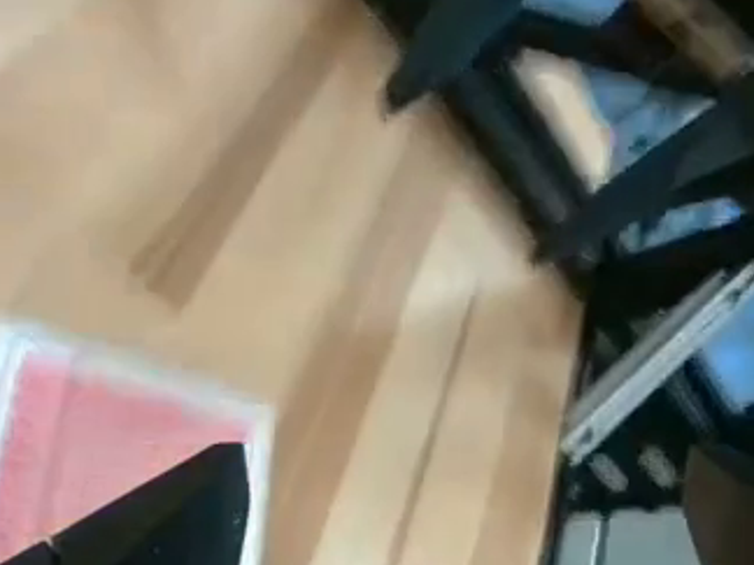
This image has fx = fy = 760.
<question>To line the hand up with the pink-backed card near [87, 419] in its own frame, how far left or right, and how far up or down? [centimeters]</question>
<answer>Left by 10.5 centimetres, down by 3.9 centimetres.</answer>
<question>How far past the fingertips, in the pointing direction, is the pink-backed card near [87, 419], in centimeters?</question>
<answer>10.2 centimetres.</answer>
